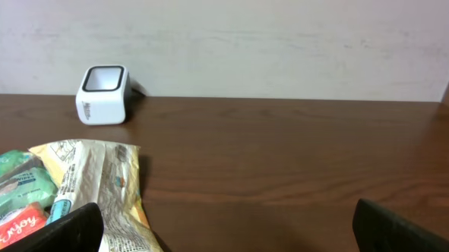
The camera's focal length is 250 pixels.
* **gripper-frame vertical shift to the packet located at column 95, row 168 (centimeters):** down 7.2
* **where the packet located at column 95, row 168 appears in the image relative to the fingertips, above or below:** above
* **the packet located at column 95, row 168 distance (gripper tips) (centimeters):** 22.2
